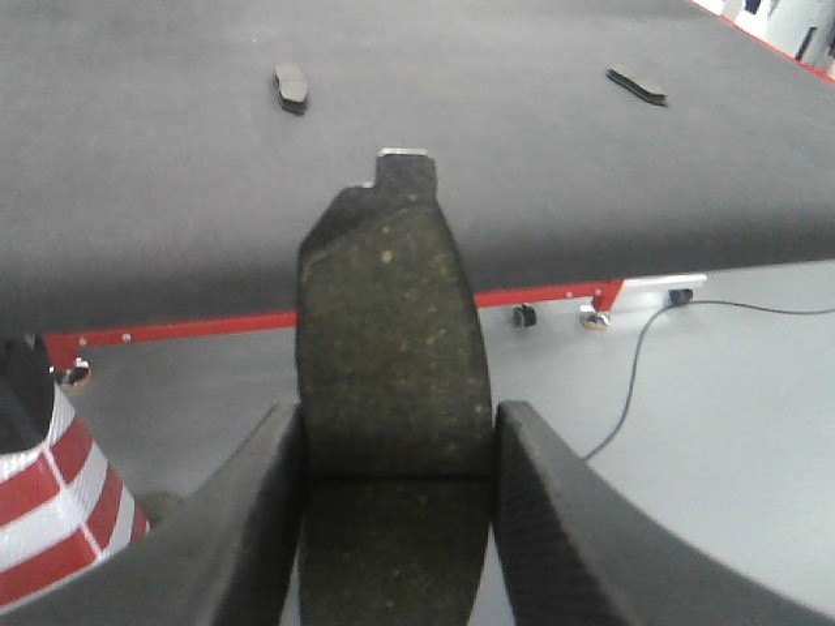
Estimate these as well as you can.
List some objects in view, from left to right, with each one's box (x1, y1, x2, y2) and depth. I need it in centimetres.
- red white striped object: [0, 387, 149, 613], 74.6 cm
- small black object: [274, 63, 308, 115], 77.2 cm
- small black object: [513, 304, 538, 327], 169.0 cm
- small black object: [607, 67, 667, 106], 88.0 cm
- small black object: [669, 288, 694, 306], 190.1 cm

